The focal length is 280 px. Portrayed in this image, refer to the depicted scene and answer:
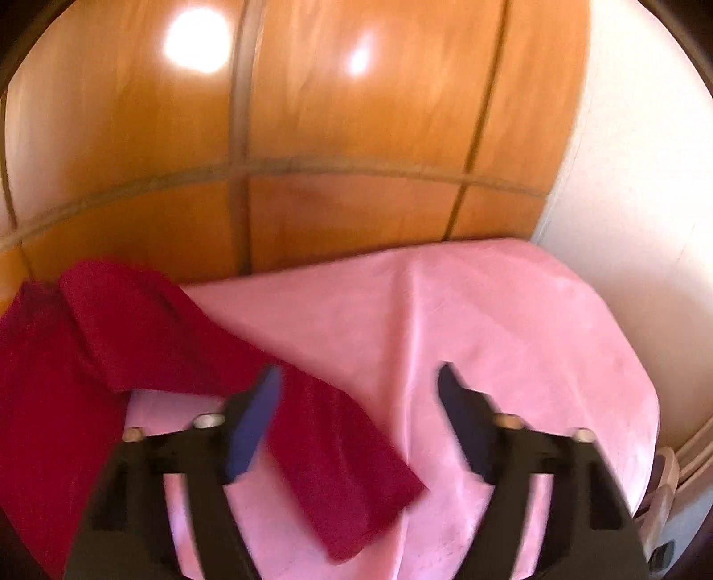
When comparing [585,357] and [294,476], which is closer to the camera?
[294,476]

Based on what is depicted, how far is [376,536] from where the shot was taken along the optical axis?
0.142 m

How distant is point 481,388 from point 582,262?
0.615m

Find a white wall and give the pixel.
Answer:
[646,179]

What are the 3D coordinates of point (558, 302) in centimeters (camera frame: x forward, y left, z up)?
(38.9, -35.2, 0.0)

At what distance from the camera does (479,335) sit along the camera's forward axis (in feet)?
1.032

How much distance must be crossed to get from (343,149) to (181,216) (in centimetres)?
22.9

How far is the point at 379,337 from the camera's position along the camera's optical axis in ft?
0.978

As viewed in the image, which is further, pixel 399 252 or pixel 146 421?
pixel 399 252

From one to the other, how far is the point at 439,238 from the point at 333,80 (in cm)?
35.8

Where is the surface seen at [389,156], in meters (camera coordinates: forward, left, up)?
(0.366, -0.050, 0.213)

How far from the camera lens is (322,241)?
0.416 meters

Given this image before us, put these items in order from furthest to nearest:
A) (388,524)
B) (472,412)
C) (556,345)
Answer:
(556,345) → (388,524) → (472,412)

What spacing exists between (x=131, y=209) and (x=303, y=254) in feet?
0.860

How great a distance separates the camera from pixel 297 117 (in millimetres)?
276

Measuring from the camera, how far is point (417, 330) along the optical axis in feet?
1.003

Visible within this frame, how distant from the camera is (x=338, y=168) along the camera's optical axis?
13.66 inches

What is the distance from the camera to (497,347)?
30.4cm
